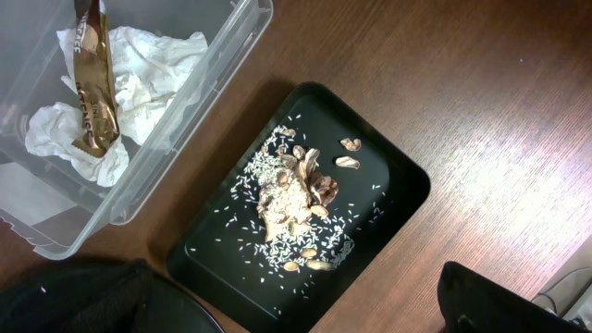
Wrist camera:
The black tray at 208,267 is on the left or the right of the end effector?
left
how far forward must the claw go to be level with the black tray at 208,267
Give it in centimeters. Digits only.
21.8
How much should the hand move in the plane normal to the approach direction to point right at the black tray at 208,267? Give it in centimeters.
left 10.9; down 20.3
